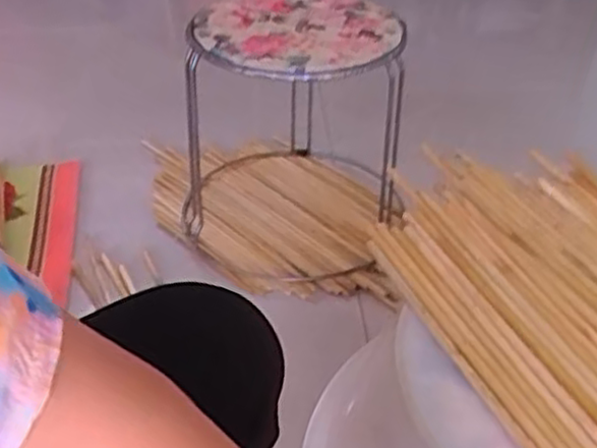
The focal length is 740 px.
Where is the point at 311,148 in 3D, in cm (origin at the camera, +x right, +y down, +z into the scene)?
(2.5, -13.7, 135.4)

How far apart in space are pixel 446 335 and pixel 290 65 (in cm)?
47.5

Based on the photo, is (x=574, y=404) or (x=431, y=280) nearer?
(x=574, y=404)

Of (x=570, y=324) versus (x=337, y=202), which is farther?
(x=337, y=202)

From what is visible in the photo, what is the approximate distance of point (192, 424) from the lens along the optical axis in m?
0.27

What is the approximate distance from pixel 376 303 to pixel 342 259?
0.09 meters

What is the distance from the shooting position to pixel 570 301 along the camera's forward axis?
56.5cm

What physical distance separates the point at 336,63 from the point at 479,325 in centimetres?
47.1

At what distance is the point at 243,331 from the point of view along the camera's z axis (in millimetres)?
434

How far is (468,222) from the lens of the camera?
25.86 inches

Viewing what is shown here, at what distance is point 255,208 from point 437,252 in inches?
25.98

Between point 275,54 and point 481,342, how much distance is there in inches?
21.76

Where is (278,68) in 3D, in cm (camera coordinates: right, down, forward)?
(-2.4, -18.6, 90.5)

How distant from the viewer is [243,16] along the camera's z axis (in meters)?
1.07

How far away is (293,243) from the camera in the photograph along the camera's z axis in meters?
1.17

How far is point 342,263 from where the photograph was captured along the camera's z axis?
1.11m

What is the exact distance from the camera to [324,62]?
0.93m

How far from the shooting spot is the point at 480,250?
0.63 meters

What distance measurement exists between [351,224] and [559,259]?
602 millimetres

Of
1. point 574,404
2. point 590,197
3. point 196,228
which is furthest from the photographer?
point 196,228

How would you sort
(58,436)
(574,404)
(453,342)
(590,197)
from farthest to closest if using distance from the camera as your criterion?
(590,197) → (453,342) → (574,404) → (58,436)

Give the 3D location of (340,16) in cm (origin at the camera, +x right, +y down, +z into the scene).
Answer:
(6.2, -30.4, 111.0)

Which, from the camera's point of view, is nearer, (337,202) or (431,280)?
(431,280)
